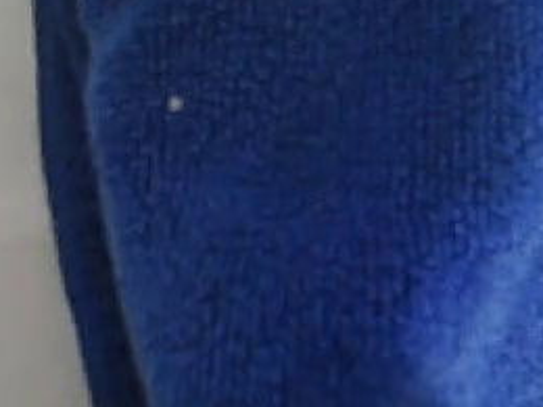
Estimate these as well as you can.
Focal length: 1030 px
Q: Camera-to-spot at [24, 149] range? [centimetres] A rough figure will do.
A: 14
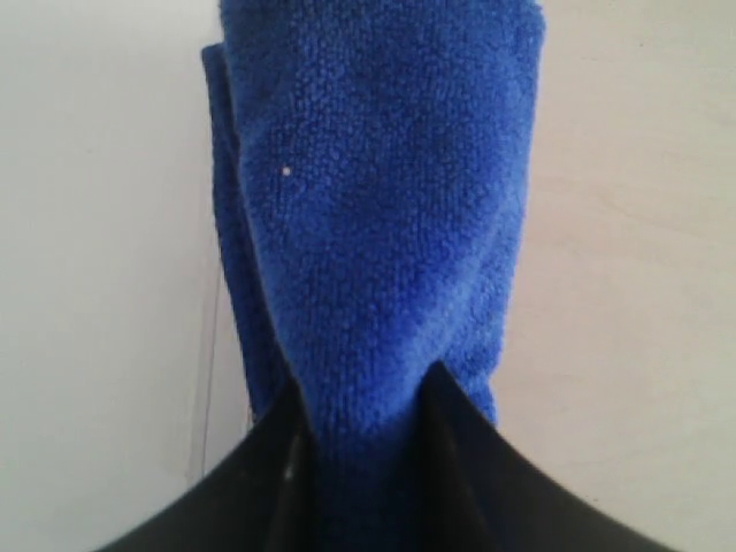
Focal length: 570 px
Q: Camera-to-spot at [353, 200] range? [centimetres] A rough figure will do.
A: 9
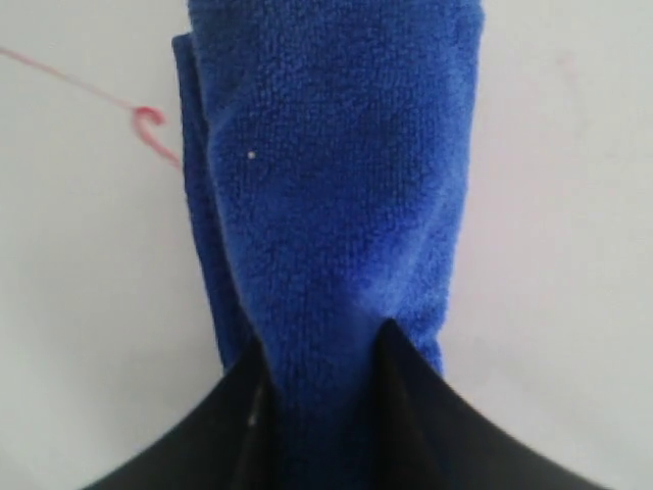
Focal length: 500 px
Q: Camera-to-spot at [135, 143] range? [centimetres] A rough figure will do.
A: 14
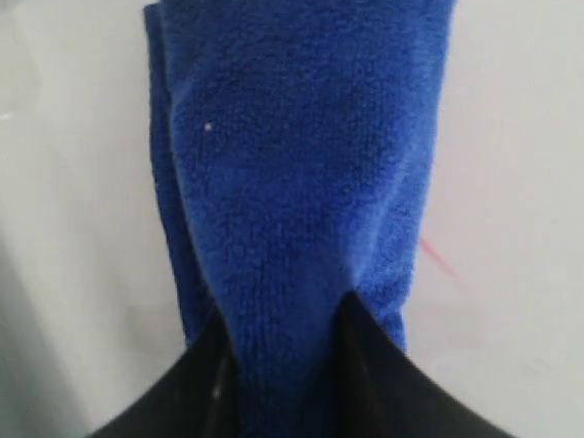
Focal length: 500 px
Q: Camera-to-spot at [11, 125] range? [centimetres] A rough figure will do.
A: 15
